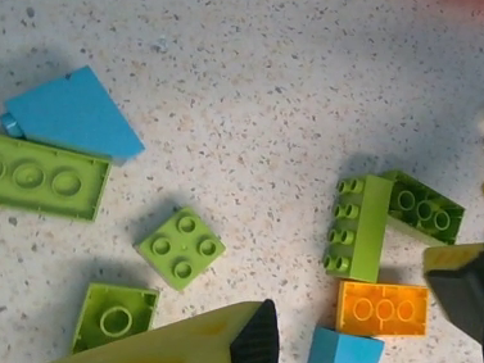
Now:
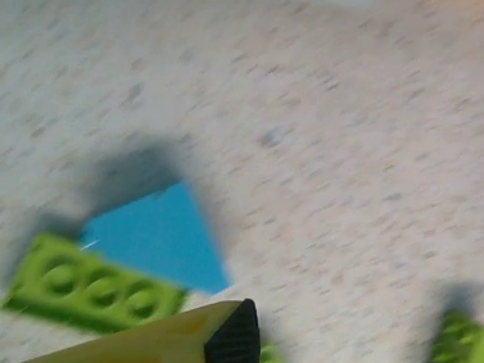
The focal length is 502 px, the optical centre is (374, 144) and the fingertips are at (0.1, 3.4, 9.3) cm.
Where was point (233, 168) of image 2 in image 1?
[130, 73]
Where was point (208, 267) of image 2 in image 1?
[124, 147]
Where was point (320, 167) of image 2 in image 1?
[208, 68]
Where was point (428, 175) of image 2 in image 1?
[303, 70]
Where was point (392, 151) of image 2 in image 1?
[269, 53]
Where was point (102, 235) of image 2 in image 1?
[20, 112]
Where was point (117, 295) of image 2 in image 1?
[42, 177]
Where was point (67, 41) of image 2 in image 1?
out of view
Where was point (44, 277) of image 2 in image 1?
out of view
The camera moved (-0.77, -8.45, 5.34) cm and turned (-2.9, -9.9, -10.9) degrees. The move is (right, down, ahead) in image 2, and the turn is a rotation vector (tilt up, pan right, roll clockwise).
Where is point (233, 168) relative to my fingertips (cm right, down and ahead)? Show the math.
Match in image 1: (130, 73)
Lens distortion: small
Without the rotation = (130, 73) rotated by (2.9, 9.9, 10.9) degrees = (246, 17)
Parallax in y = 17 - 168 = -151 px
Pixels from centre = 17 - 144 = -127 px
Depth = (focal length * move down - pixels from centre * move ahead) / parallax = (502 * (-8.45) - (-127) * 5.34) / (-151) = (-4241.9 - (-678.18)) / (-151) = -3563.72 / (-151) = 23.6 cm
Right of the camera = (x - centre x) * depth / focal length = (233 - 374) * 23.6 / 502 = -6.6 cm
Down from the camera = (y - centre y) * depth / focal length = (168 - 144) * 23.6 / 502 = 1.1 cm
Offset = (right, down, depth) - fingertips = (-6.6, 1.1, 23.6) - (0.1, 3.4, 9.3) = (-6.7, -2.3, 14.3) cm
Between the fingers? no
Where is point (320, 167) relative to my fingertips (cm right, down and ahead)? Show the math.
Match in image 1: (208, 68)
Lens distortion: small
Without the rotation = (208, 68) rotated by (2.9, 9.9, 10.9) degrees = (317, 24)
Parallax in y = 24 - 167 = -143 px
Pixels from centre = 24 - 144 = -120 px
Depth = (focal length * move down - pixels from centre * move ahead) / parallax = (502 * (-8.45) - (-120) * 5.34) / (-143) = (-4241.9 - (-640.8)) / (-143) = -3601.1 / (-143) = 25.2 cm
Right of the camera = (x - centre x) * depth / focal length = (320 - 374) * 25.2 / 502 = -2.7 cm
Down from the camera = (y - centre y) * depth / focal length = (167 - 144) * 25.2 / 502 = 1.2 cm
Offset = (right, down, depth) - fingertips = (-2.7, 1.2, 25.2) - (0.1, 3.4, 9.3) = (-2.8, -2.2, 15.9) cm
Between the fingers? no
